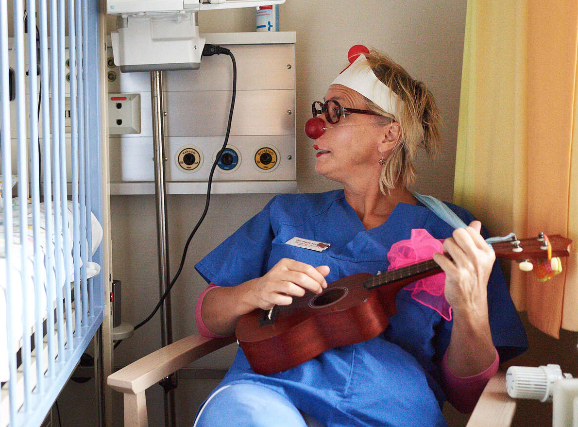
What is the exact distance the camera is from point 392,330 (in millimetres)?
1222

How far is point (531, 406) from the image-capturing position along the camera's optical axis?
153 centimetres

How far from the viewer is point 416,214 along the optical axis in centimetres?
130

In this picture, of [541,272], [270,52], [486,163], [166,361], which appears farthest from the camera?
[270,52]

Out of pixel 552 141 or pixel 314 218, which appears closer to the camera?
pixel 552 141

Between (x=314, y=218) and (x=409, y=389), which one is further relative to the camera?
(x=314, y=218)

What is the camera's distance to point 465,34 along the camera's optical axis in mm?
1495

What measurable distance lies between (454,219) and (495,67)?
1.34ft

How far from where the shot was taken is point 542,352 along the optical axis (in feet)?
4.69

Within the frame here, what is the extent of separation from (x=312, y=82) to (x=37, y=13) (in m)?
1.02

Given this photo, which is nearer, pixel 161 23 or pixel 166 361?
pixel 166 361

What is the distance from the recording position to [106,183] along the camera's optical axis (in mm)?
1360

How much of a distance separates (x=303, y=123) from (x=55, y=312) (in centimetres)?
99

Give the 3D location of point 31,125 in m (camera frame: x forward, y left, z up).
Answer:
(0.87, 0.45, 0.15)

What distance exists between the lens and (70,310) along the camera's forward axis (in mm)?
1068

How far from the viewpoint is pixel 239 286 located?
4.03 ft

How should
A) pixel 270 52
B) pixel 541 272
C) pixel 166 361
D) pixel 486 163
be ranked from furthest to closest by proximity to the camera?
1. pixel 270 52
2. pixel 486 163
3. pixel 166 361
4. pixel 541 272

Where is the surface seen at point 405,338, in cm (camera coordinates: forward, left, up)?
(121, -28, -30)

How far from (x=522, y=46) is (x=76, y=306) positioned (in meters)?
1.16

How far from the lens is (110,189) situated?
165cm

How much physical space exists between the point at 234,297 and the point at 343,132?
536 millimetres

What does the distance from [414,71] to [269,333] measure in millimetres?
1111

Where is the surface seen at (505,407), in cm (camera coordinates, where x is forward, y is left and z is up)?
(89, -39, -35)
